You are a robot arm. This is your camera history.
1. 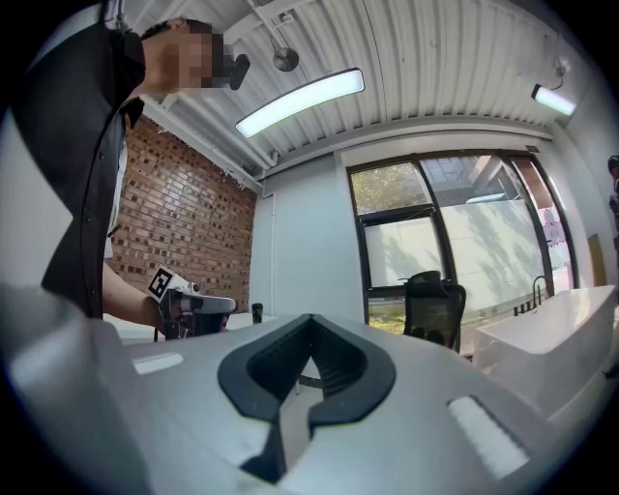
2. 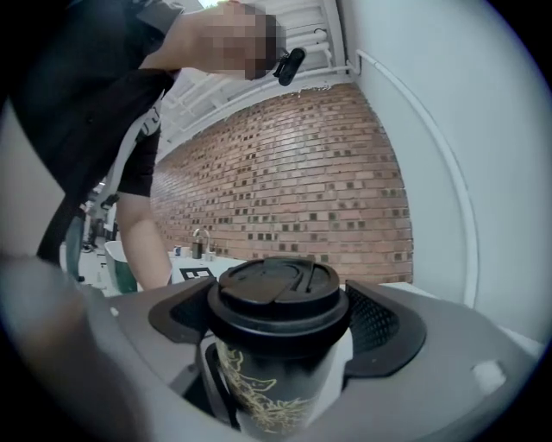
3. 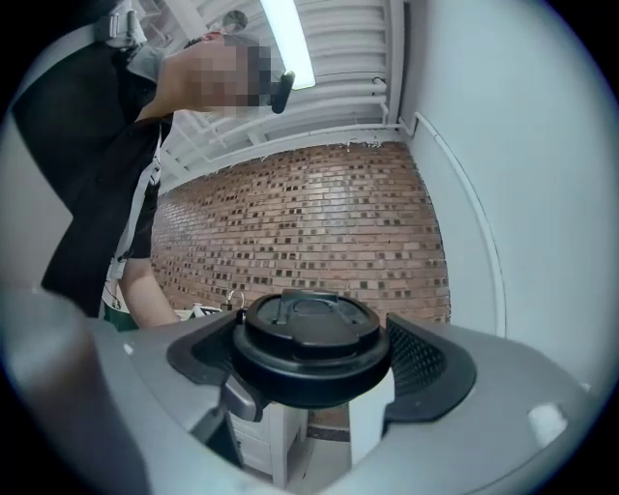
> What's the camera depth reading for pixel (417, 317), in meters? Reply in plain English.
It's about 0.69 meters away.
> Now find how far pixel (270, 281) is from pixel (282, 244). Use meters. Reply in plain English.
That's roughly 0.27 meters.
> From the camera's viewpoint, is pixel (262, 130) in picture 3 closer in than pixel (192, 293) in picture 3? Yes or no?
no
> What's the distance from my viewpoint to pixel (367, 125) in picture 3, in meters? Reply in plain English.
Looks like 1.10 meters.
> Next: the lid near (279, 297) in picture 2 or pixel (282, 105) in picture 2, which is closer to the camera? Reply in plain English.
The lid near (279, 297) in picture 2, it seems.
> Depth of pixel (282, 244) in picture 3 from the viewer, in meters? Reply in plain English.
Approximately 1.02 meters.
